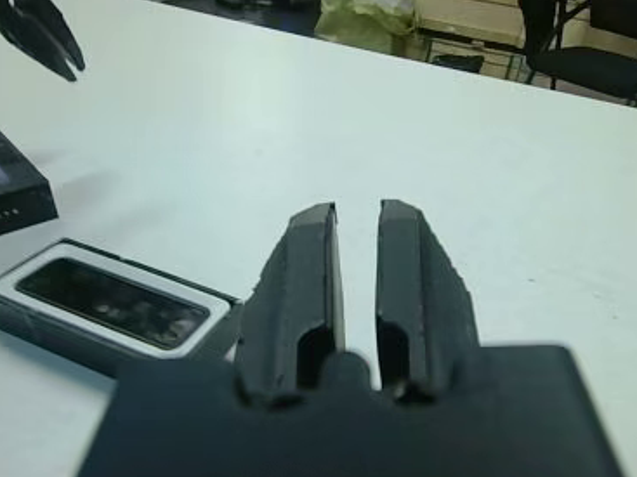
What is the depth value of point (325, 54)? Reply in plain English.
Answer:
Point (325, 54) lies at roughly 0.655 metres from the camera.
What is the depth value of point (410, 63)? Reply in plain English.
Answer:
Point (410, 63) lies at roughly 0.656 metres from the camera.
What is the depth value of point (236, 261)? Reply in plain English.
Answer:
Point (236, 261) lies at roughly 0.298 metres from the camera.
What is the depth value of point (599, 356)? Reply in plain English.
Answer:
Point (599, 356) lies at roughly 0.250 metres from the camera.
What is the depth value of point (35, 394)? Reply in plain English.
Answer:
Point (35, 394) lies at roughly 0.217 metres from the camera.
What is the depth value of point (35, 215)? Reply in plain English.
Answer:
Point (35, 215) lies at roughly 0.312 metres from the camera.
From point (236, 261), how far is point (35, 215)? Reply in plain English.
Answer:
A straight line from point (236, 261) to point (35, 215) would be 0.120 metres long.
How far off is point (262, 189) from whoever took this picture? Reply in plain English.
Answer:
Seen from the camera, point (262, 189) lies at a depth of 0.369 metres.
